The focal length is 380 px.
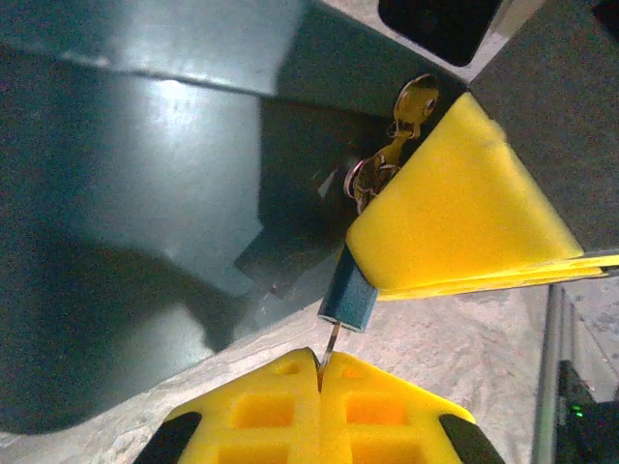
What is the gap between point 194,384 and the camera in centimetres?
15.4

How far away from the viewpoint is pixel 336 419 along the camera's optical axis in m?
0.063

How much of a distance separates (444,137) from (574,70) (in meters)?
0.019

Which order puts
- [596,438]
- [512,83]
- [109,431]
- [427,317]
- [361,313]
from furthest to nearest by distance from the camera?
[596,438] → [427,317] → [109,431] → [361,313] → [512,83]

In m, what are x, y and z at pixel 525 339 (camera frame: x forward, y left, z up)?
(0.431, -0.251, -0.124)

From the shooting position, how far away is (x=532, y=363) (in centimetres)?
41.3

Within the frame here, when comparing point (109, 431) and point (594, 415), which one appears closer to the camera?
point (109, 431)

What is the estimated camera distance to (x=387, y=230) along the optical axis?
0.243 feet

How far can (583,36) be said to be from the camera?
4.9 centimetres

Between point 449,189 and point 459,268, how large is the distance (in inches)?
0.53

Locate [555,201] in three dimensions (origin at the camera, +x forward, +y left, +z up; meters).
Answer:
(0.053, -0.035, 0.004)

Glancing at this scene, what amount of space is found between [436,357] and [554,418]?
7.59 inches

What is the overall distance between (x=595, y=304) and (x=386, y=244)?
27.88 inches

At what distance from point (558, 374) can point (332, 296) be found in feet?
1.604

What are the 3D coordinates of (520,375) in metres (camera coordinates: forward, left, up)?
(0.379, -0.216, -0.145)

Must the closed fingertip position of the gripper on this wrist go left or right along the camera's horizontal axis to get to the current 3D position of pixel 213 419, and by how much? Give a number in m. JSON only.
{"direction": "left", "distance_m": 0.018}

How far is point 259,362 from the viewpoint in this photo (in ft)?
0.588

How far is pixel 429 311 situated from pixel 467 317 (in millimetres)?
65

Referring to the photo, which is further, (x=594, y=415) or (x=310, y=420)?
(x=594, y=415)

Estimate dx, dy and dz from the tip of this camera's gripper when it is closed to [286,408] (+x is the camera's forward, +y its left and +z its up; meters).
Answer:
(-0.022, 0.006, 0.001)

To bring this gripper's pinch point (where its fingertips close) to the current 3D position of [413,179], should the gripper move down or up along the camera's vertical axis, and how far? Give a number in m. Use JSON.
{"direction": "up", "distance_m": 0.044}

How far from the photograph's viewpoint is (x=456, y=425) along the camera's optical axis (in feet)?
0.198

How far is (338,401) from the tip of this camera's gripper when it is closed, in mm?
25

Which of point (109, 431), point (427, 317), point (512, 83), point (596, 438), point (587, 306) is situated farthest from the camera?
point (587, 306)

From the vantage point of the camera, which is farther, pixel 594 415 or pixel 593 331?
pixel 593 331

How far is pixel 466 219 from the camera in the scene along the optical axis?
6.1 cm

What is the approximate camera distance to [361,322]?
3.25 inches
